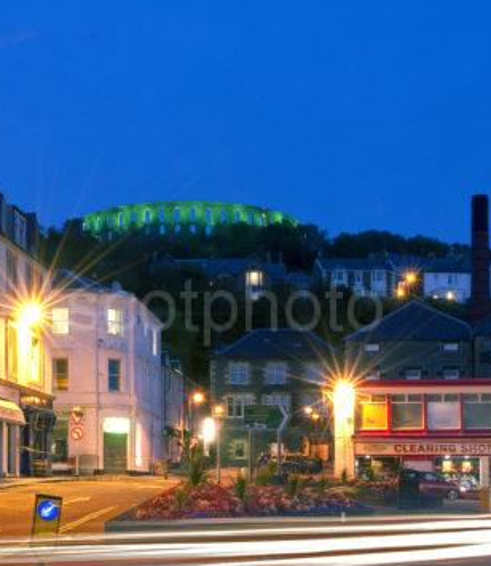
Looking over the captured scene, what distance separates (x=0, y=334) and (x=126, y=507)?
73.7 ft

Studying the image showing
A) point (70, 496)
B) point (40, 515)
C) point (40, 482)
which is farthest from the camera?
point (40, 482)

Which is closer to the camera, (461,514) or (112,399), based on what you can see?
(461,514)

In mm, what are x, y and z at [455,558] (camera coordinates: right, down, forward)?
(3617, 4760, 20966)

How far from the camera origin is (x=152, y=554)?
809 inches

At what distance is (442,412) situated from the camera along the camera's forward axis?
57.1 m

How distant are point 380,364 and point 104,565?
54.9 metres

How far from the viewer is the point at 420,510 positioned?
111 ft

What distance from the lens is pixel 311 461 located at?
56.0 metres

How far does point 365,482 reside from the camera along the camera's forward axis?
40.5 metres

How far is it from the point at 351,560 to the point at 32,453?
3992 centimetres

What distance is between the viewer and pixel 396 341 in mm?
72711

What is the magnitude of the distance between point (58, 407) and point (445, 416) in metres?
21.1

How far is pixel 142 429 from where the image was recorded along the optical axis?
68.8 m

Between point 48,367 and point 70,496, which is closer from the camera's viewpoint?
point 70,496

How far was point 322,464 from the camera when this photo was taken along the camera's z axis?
62.4 metres

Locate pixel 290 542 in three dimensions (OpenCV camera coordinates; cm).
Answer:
(86, 492, 2295)

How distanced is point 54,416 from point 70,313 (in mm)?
5811

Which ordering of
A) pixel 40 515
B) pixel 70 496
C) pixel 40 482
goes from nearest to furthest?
pixel 40 515 < pixel 70 496 < pixel 40 482

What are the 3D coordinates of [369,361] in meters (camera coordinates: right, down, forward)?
(7.41, 4.69, 73.10)

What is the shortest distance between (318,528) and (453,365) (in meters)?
47.1

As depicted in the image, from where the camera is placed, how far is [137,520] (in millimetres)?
26395
